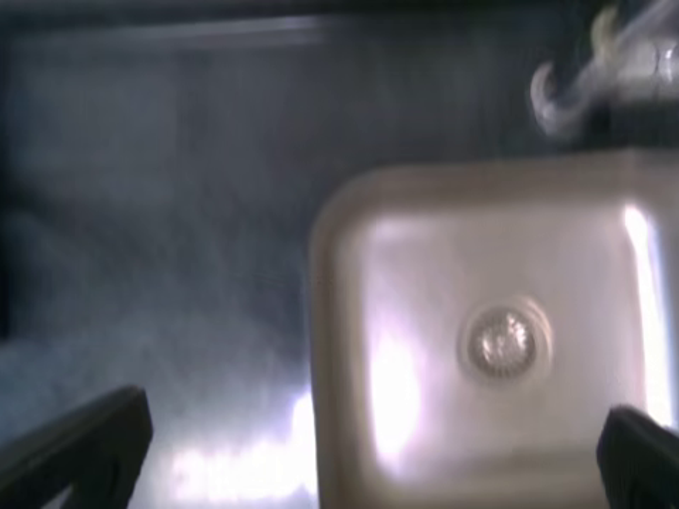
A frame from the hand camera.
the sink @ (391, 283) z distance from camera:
39.5 cm
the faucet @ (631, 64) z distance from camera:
34.6 cm
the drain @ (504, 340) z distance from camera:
38.8 cm
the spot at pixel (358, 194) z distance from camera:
40.3 cm
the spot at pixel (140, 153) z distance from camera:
40.6 cm
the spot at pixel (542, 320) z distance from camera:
38.8 cm
